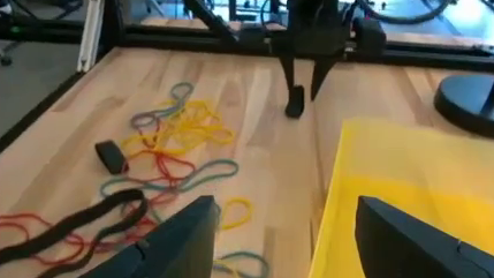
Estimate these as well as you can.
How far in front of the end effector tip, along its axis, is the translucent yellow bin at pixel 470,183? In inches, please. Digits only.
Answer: 10.4
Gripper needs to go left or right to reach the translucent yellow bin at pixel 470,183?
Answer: right
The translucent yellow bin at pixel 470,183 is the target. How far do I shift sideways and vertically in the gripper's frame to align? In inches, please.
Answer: right 8.5, down 4.6
